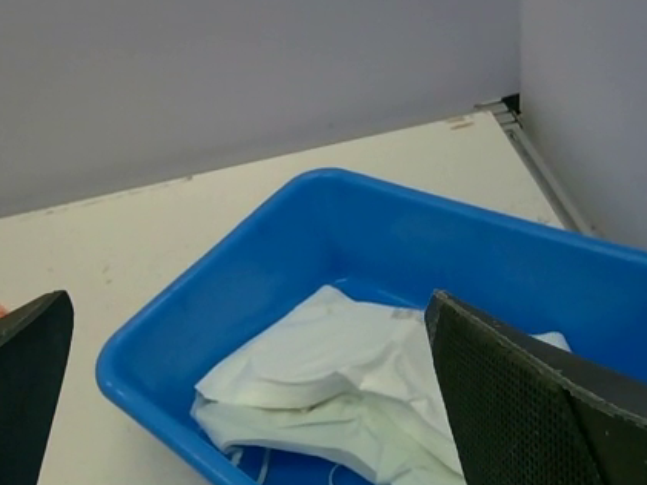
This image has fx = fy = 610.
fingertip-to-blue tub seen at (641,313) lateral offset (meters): right: 0.285
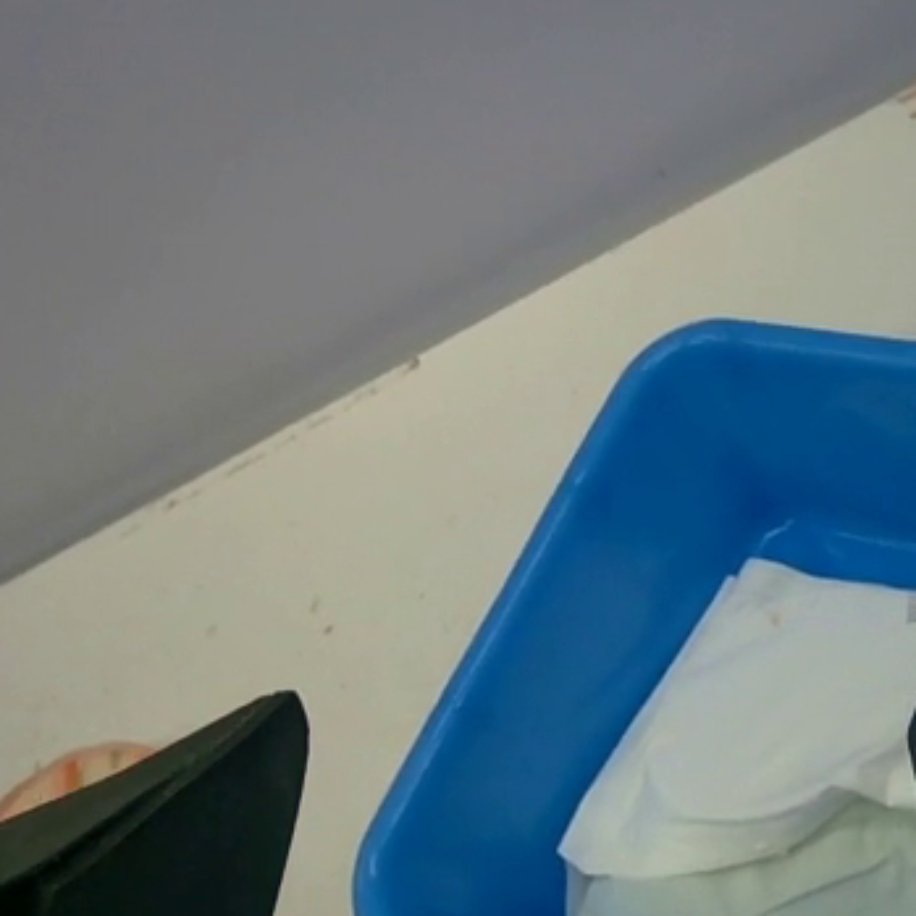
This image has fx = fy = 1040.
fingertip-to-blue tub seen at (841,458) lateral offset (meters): right: 0.109
